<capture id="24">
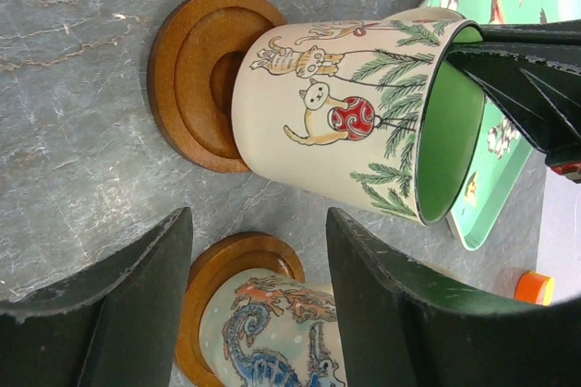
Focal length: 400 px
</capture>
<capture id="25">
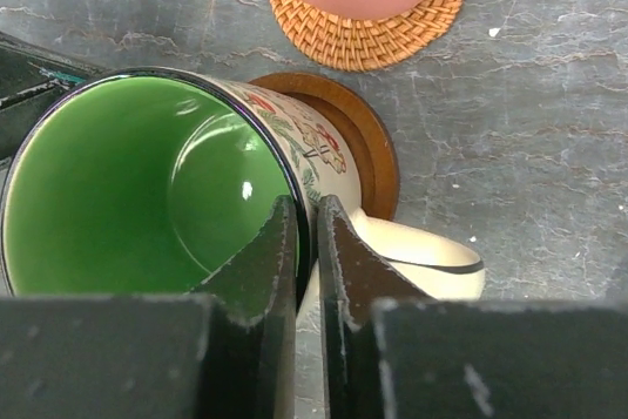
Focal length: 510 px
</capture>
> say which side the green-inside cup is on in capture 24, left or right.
right
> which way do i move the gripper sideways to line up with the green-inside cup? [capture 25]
left
